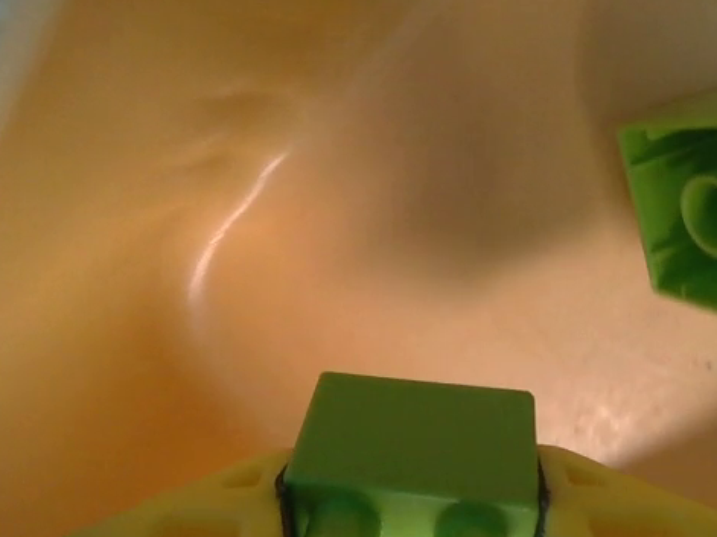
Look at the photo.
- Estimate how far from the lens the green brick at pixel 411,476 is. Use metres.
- Around 0.073 metres.
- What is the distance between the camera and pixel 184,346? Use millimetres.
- Around 144 millimetres.
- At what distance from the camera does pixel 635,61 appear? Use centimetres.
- Around 10.1 centimetres.
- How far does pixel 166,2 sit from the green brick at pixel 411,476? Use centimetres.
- Around 6.5 centimetres.
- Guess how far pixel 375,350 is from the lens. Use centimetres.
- Around 13.9 centimetres.
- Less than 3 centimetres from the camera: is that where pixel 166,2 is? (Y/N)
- N.
